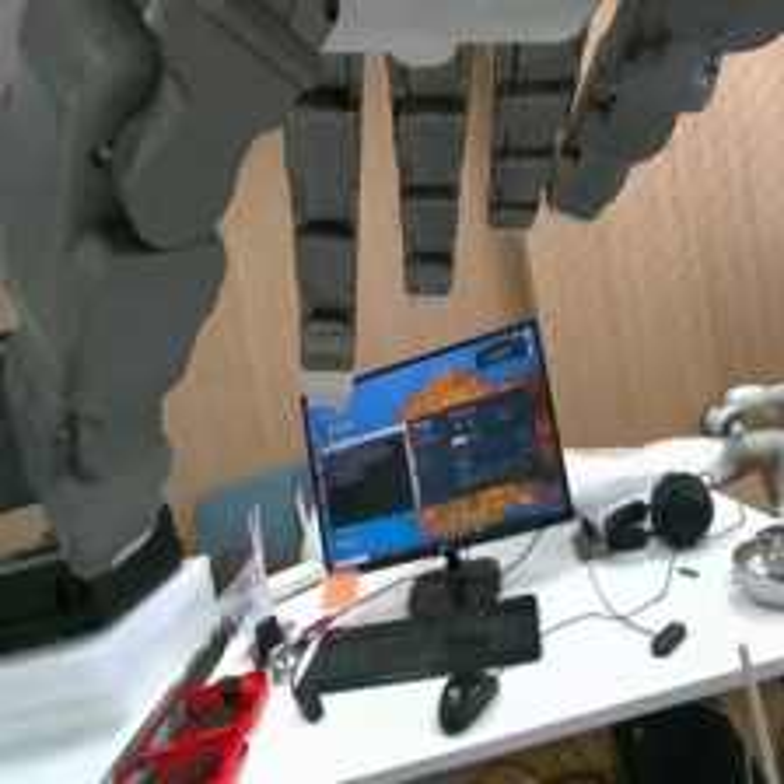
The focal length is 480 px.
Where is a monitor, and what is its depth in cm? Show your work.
Position in the image: (456, 446)
Edge pixels: (316, 479), (554, 420)
Apparent size = sqrt((554 - 316)**2 + (479 - 420)**2) = 245 px
Physical size ~ 54.0 cm
Depth = focal length * physical size / apparent size = 480 * 54.0 / 245 = 105.8 cm
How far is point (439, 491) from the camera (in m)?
1.055
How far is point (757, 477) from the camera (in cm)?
201.9
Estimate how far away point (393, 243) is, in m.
2.754
